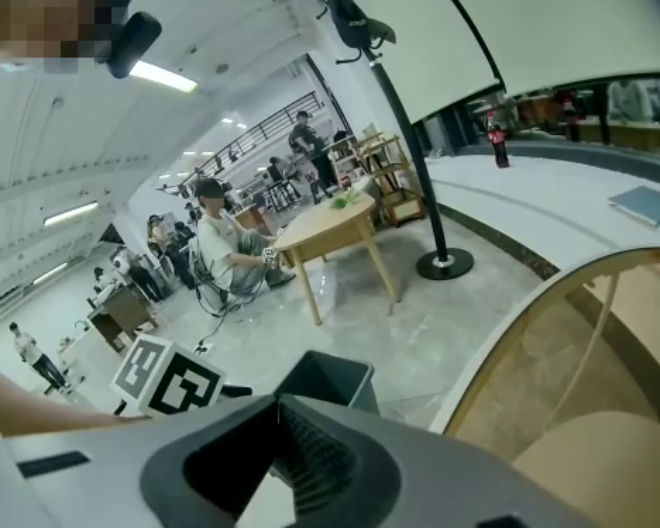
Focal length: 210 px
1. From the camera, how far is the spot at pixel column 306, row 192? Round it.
Somewhere near 2.73 metres.
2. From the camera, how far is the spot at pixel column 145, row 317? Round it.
Somewhere near 2.27 metres.
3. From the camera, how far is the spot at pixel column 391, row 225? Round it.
Somewhere near 1.97 metres.
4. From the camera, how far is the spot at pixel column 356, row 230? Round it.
Somewhere near 0.91 metres.
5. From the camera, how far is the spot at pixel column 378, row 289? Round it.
Somewhere near 1.16 metres.
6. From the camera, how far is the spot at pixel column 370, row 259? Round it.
Somewhere near 1.52 metres.
